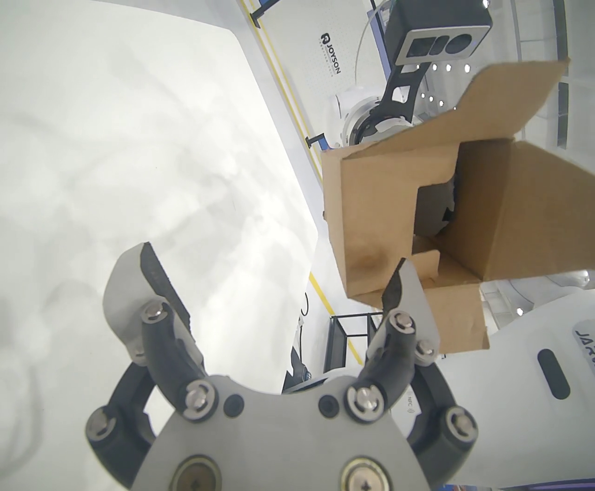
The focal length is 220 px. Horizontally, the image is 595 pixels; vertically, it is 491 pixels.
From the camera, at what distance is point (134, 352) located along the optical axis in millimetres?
73

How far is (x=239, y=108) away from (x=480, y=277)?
19.60 inches

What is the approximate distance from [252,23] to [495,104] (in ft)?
10.591

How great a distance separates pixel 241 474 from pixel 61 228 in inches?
8.74

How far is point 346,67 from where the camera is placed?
2240 millimetres

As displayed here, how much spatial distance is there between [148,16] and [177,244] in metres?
0.325

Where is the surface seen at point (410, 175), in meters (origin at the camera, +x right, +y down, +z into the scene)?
(0.059, -0.034, 0.103)

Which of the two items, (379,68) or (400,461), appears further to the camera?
(379,68)

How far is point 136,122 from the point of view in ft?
0.807

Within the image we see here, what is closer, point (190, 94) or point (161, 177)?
point (161, 177)

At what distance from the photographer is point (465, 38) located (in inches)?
5.56

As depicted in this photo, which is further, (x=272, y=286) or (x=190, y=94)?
(x=272, y=286)

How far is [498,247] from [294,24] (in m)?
3.110

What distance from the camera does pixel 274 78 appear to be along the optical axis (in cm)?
245.6

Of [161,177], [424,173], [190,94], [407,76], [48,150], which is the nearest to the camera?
[424,173]

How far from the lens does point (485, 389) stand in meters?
0.317

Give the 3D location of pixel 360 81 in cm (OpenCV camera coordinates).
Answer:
(79.9, -176.8, 226.6)

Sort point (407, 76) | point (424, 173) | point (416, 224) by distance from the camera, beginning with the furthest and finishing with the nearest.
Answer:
point (407, 76) > point (416, 224) > point (424, 173)

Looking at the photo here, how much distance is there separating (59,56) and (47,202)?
0.146m

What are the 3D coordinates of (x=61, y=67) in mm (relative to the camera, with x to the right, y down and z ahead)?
(-207, -169, 180)

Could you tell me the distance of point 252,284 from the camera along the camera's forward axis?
0.387 m

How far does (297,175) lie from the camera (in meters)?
2.415

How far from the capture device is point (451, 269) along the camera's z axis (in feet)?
0.435
